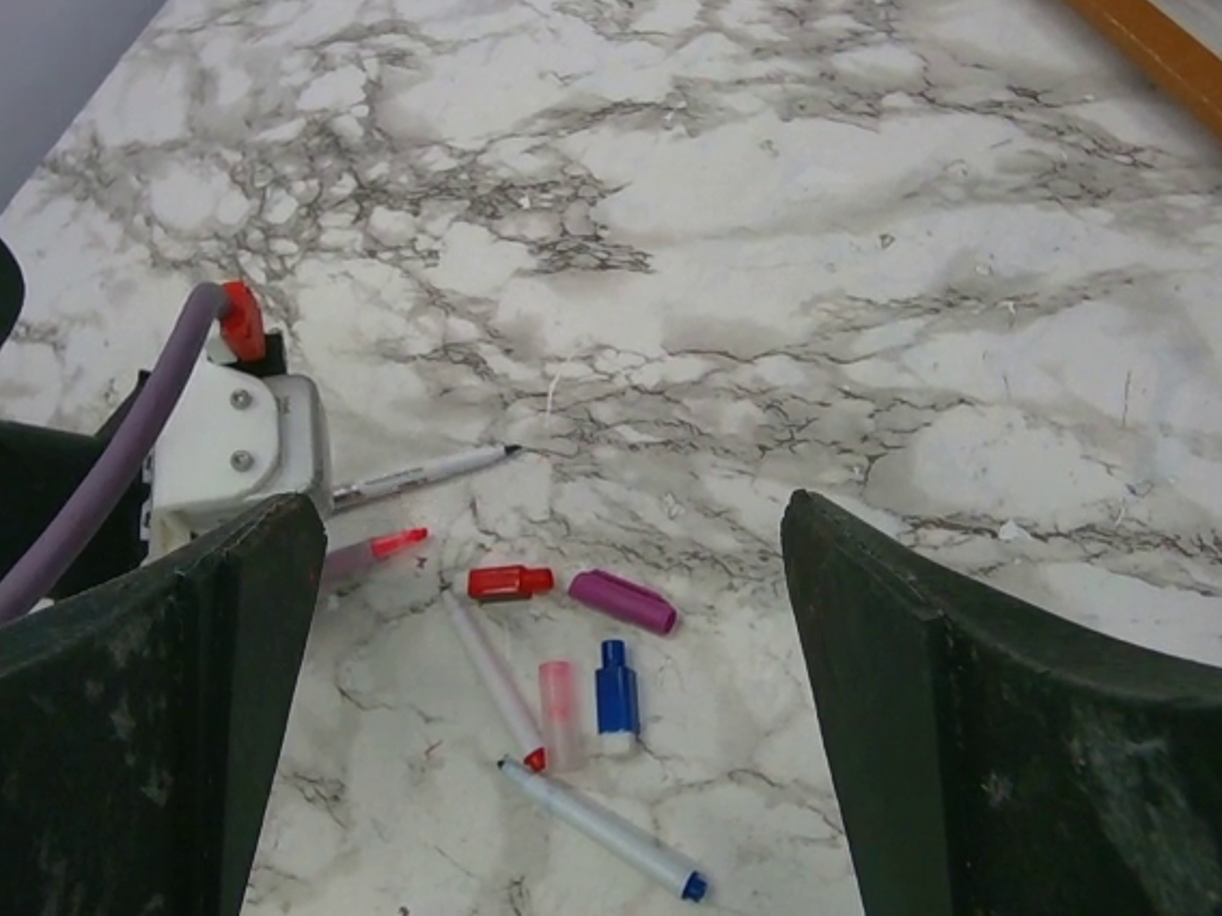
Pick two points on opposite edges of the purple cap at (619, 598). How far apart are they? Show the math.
Physical size ≈ 4.4 cm
Opposite edges: (571, 579), (675, 620)
Size in the image = sqrt((675 - 571)^2 + (620 - 579)^2) = 112 px
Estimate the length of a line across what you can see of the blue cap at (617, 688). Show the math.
Physical size ≈ 3.3 cm
Opposite edges: (617, 639), (617, 733)
Size in the image = 733 - 639 = 94 px
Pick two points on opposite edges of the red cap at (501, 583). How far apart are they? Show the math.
Physical size ≈ 3.7 cm
Opposite edges: (466, 586), (554, 579)
Size in the image = sqrt((554 - 466)^2 + (586 - 579)^2) = 88 px
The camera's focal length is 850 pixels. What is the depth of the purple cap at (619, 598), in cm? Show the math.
Distance from the camera = focal length * physical size / size in the image = 850 * 4.4 / 112 = 33.4 cm
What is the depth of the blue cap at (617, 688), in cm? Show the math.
Distance from the camera = focal length * physical size / size in the image = 850 * 3.3 / 94 = 29.8 cm
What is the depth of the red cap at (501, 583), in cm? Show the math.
Distance from the camera = focal length * physical size / size in the image = 850 * 3.7 / 88 = 35.7 cm
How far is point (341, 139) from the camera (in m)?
0.529
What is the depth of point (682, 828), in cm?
28.7
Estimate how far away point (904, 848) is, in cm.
9.3
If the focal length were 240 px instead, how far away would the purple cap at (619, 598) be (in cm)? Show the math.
Distance from the camera = focal length * physical size / size in the image = 240 * 4.4 / 112 = 9.4 cm
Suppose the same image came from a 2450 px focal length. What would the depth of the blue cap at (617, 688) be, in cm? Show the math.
Distance from the camera = focal length * physical size / size in the image = 2450 * 3.3 / 94 = 86.0 cm
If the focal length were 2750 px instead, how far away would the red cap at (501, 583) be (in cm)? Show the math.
Distance from the camera = focal length * physical size / size in the image = 2750 * 3.7 / 88 = 115.6 cm
